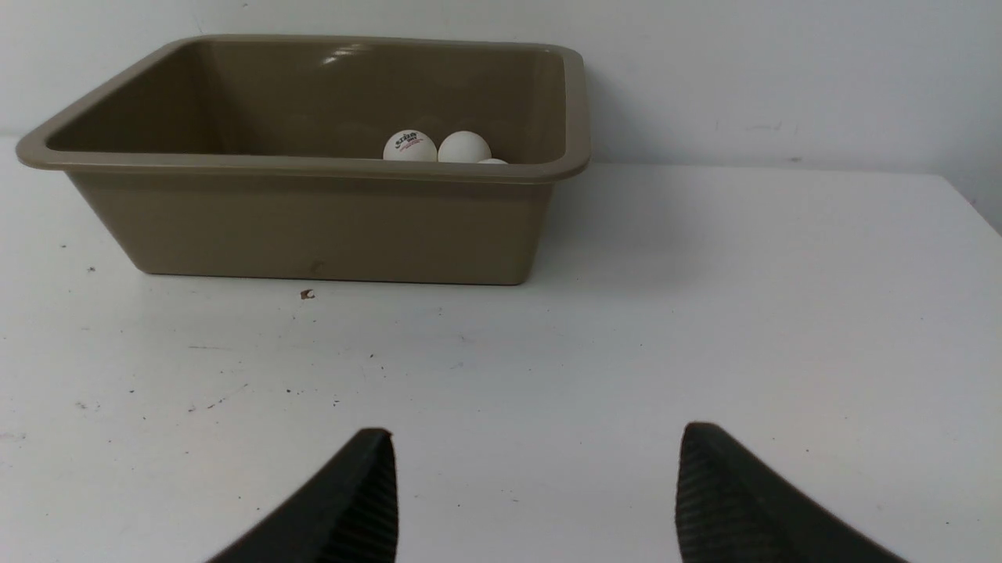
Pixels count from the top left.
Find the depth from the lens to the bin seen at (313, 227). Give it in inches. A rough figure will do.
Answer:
About 15in.
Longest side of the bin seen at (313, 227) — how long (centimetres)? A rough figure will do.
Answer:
around 30cm
